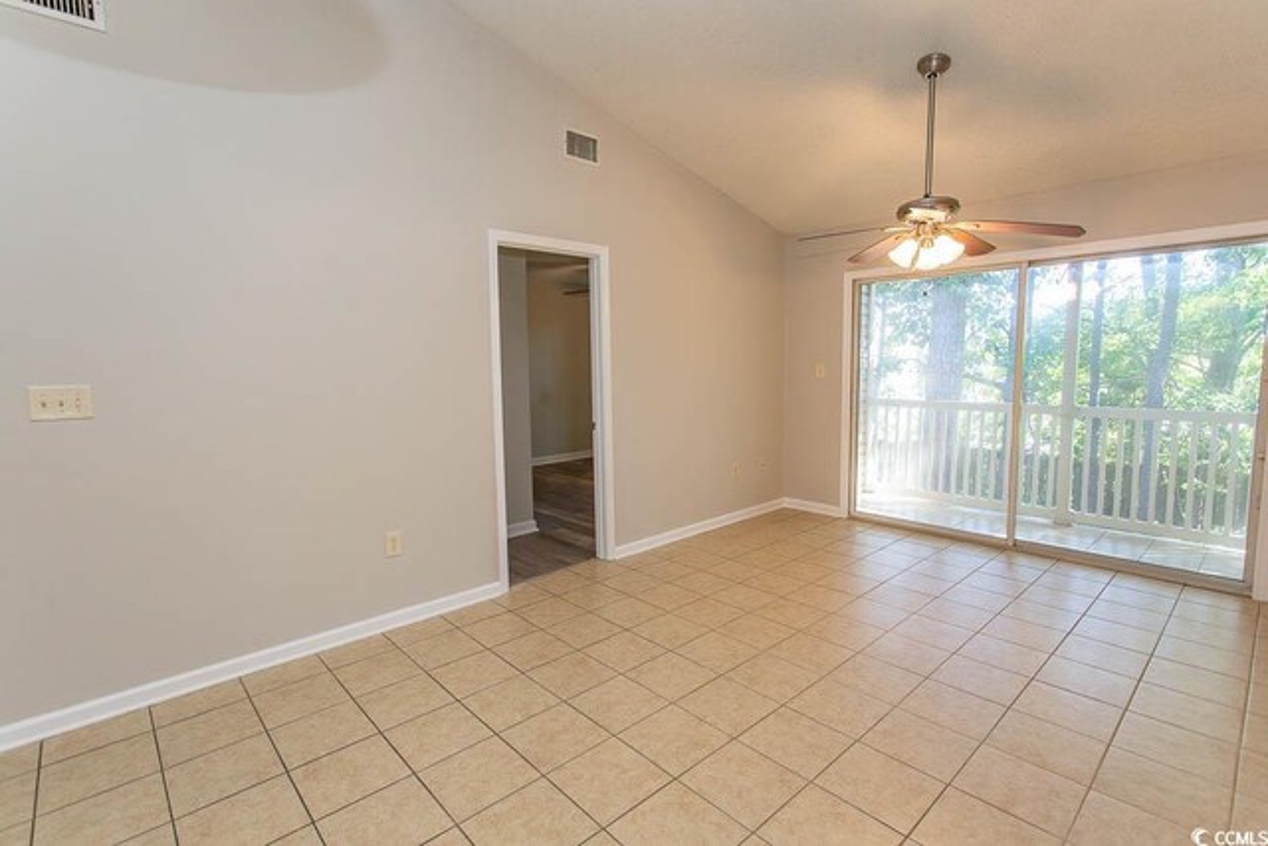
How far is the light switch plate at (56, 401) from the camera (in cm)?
227.1
